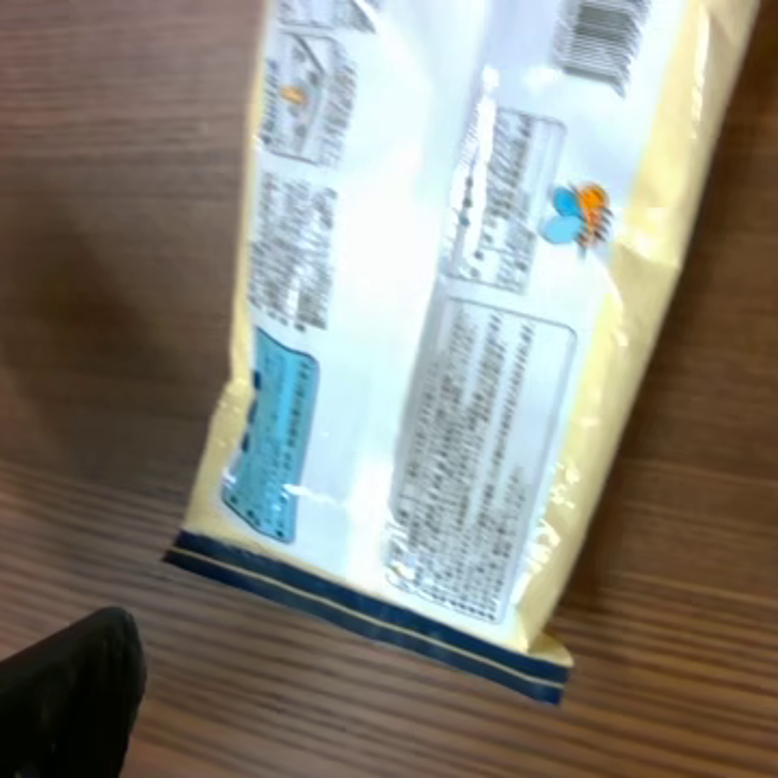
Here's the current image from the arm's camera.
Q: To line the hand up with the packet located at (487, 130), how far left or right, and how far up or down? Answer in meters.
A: 0.002 right, then 0.058 up
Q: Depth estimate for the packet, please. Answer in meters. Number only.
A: 0.163
